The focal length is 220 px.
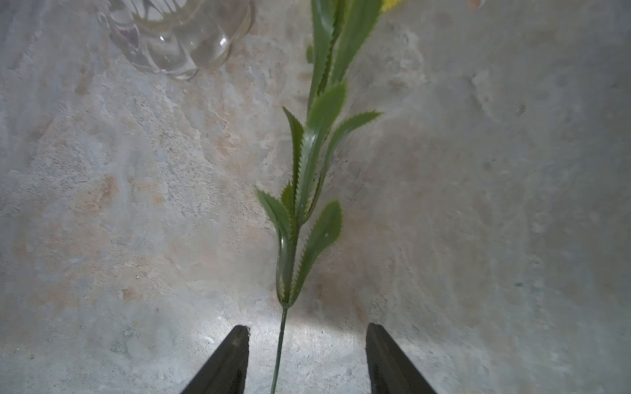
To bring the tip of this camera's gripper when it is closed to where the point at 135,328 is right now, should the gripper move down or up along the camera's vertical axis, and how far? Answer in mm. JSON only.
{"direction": "down", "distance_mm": 24}

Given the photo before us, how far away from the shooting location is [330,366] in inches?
4.89

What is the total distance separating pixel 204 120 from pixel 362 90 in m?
0.092

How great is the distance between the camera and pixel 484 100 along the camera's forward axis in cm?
11.1

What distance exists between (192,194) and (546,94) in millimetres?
192

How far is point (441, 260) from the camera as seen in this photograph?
0.377ft

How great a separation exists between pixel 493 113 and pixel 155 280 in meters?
0.209

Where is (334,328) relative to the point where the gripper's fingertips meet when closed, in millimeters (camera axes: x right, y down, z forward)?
(14, 14, 28)

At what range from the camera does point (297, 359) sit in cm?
12.7

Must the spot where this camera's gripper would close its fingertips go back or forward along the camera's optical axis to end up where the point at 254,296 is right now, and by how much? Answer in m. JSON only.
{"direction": "forward", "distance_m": 0.034}

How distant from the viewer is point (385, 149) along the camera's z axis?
118mm

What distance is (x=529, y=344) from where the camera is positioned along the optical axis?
0.365ft

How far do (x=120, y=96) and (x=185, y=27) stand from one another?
0.185 feet

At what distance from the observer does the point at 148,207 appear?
0.451 ft

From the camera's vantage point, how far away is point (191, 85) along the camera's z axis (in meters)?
0.132

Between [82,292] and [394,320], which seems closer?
[394,320]

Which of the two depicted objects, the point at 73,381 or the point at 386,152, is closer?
the point at 386,152

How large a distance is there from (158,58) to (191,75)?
0.057ft

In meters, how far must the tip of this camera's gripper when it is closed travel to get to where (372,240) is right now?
0.052

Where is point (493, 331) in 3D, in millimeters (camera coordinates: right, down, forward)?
(95, 61, 113)

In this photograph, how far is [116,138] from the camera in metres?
0.139

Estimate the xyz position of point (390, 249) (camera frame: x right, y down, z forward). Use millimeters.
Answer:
(44, 23, 118)

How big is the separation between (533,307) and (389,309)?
0.070 meters

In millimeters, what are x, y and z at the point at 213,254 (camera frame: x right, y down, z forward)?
(-57, 29, 132)
